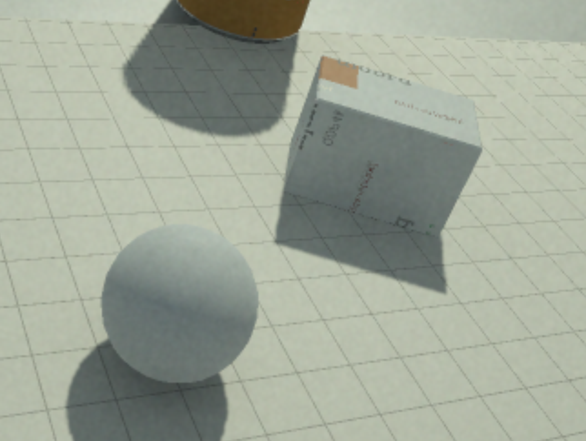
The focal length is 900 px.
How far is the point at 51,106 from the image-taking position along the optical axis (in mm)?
337

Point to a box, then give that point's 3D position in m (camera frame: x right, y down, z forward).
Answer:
(383, 146), at (0.032, -0.026, 0.323)

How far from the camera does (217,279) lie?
0.23 metres

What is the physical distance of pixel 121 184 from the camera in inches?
12.31

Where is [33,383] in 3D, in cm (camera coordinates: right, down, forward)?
(-6.9, 4.3, 23.6)

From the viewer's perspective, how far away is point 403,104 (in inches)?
12.94

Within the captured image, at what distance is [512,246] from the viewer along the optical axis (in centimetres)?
35.6

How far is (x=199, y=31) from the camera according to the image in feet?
1.38

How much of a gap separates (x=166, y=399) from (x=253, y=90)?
0.595 ft

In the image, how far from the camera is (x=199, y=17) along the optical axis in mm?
419

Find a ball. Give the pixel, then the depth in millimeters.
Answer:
(179, 303), 224 millimeters

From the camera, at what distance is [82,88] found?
13.90 inches

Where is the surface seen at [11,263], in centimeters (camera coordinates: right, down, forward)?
(-8.5, 1.3, 26.7)
